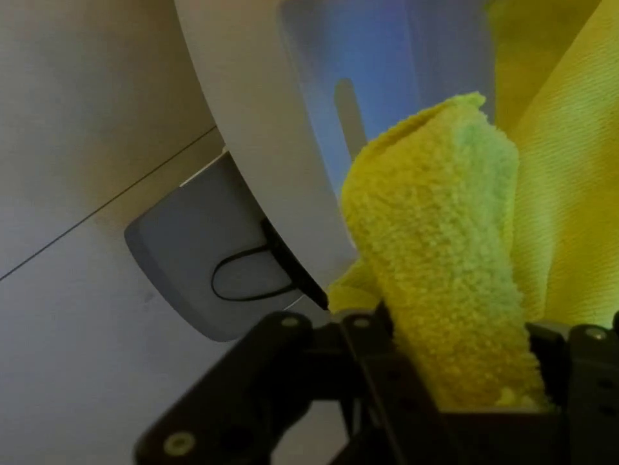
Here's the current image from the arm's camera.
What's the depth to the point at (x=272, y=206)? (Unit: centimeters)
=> The camera sees the point at (x=272, y=206) at a depth of 103.0 cm.
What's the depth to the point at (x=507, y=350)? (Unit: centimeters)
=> The camera sees the point at (x=507, y=350) at a depth of 10.5 cm.
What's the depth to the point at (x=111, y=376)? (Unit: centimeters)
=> The camera sees the point at (x=111, y=376) at a depth of 203.6 cm.
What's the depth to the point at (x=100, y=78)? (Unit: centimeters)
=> The camera sees the point at (x=100, y=78) at a depth of 172.9 cm.
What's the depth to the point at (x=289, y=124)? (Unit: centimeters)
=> The camera sees the point at (x=289, y=124) at a depth of 77.8 cm.
